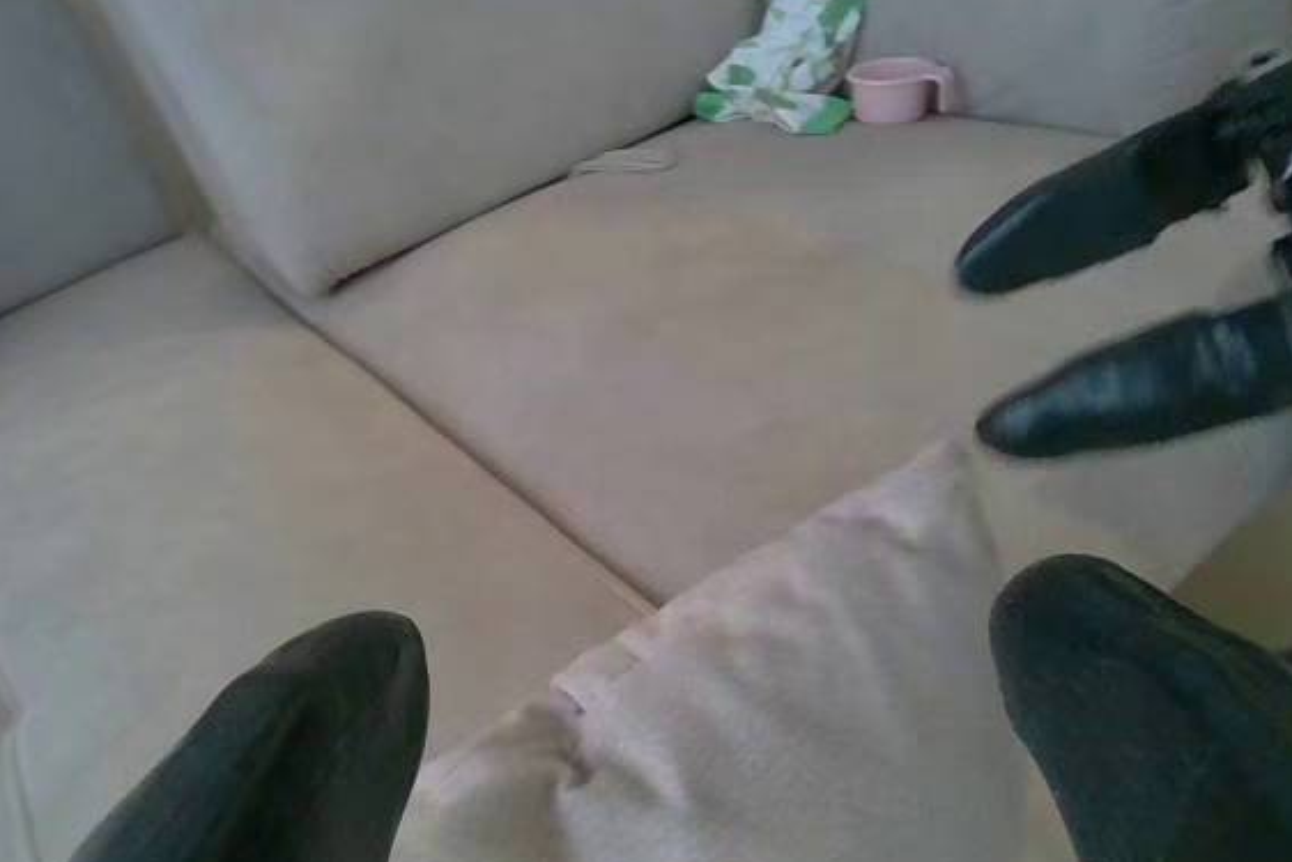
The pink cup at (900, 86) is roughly 9.2 centimeters across.
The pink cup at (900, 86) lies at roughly 82.4 centimeters from the camera.
